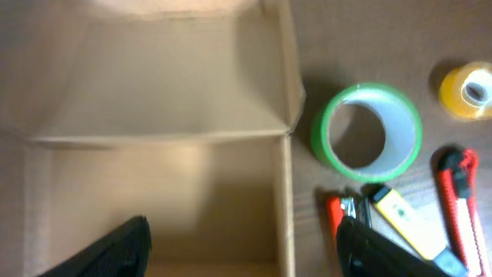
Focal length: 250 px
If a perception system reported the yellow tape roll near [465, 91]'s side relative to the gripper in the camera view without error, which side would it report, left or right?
right
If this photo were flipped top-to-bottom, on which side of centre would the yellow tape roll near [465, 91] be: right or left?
right
